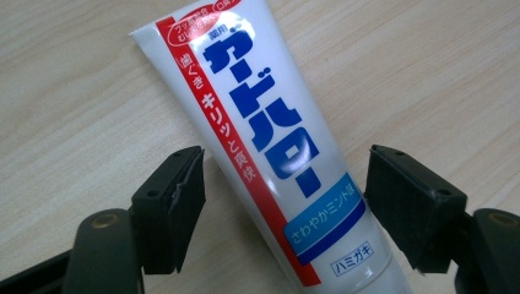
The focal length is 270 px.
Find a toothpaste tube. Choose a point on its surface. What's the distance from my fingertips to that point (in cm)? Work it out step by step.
Where the fingertips would meet: pixel (282, 164), depth ≈ 11.4 cm
Toothpaste tube: pixel (214, 47), depth ≈ 10.4 cm
Ahead = object depth - fingertip depth = 10.4 - 11.4 = -1.0 cm
Right of the fingertips ≈ -2.8 cm
Down from the fingertips ≈ -4.7 cm
Straight-line distance = √(ahead² + right² + down²) = √((-1.0)² + (-2.8)² + (-4.7)²) = 5.6 cm
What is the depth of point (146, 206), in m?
0.064
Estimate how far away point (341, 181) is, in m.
0.098
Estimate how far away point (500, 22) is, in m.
0.147
